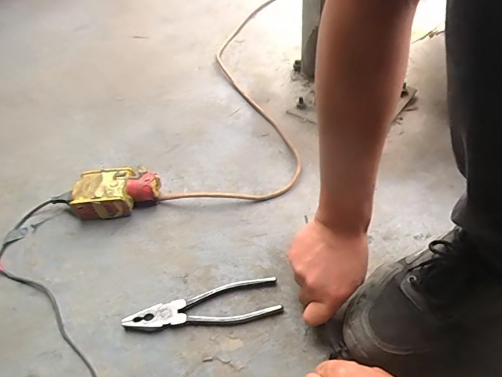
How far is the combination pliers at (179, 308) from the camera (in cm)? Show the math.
Opposite edges: (135, 313), (275, 284)
Real size across the view ~ 17.5 cm
Size in the image = sqrt((275 - 135)**2 + (313 - 284)**2) = 143 px
Focal length ~ 370 px
Depth = focal length * real size / size in the image = 370 * 17.5 / 143 = 45.3 cm
